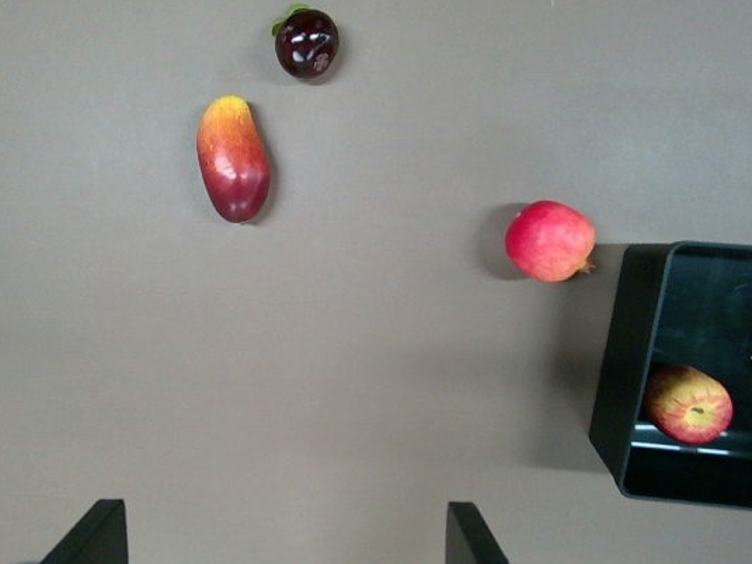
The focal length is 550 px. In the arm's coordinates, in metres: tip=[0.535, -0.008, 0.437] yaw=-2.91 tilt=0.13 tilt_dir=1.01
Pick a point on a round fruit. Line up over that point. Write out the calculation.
Round fruit: pixel (550, 242)
Going straight down, the gripper lands at: (349, 308)
Error right in the picture ≈ 0.187 m
Error up in the picture ≈ 0.070 m
Picture right, in the arm's axes = (cos(yaw), sin(yaw)) = (cos(-2.91), sin(-2.91)) = (-0.973, -0.230)
Picture up, in the arm's axes = (-sin(yaw), cos(yaw)) = (0.230, -0.973)
Move = error right × picture right + error up × picture up = 0.187 × (-0.973, -0.230) + 0.070 × (0.230, -0.973) = (-0.166, -0.111) m
Target = tip + move = (0.535, -0.008) + (-0.166, -0.111) = (0.369, -0.119) m
Distance to move = √((-0.166)² + (-0.111)²) = 0.200 m
Lined up before the move (within 0.02 m)? 0.200 ≥ 0.02, so no
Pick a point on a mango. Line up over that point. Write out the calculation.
Mango: pixel (232, 159)
Going straight down, the gripper lands at: (349, 308)
Error right in the picture ≈ -0.108 m
Error up in the picture ≈ 0.154 m
Picture right, in the arm's axes = (cos(yaw), sin(yaw)) = (cos(-2.91), sin(-2.91)) = (-0.973, -0.230)
Picture up, in the arm's axes = (-sin(yaw), cos(yaw)) = (0.230, -0.973)
Move = error right × picture right + error up × picture up = -0.108 × (-0.973, -0.230) + 0.154 × (0.230, -0.973) = (0.141, -0.125) m
Target = tip + move = (0.535, -0.008) + (0.141, -0.125) = (0.676, -0.133) m
Distance to move = √(0.141² + (-0.125)²) = 0.188 m
Lined up before the move (within 0.02 m)? 0.188 ≥ 0.02, so no
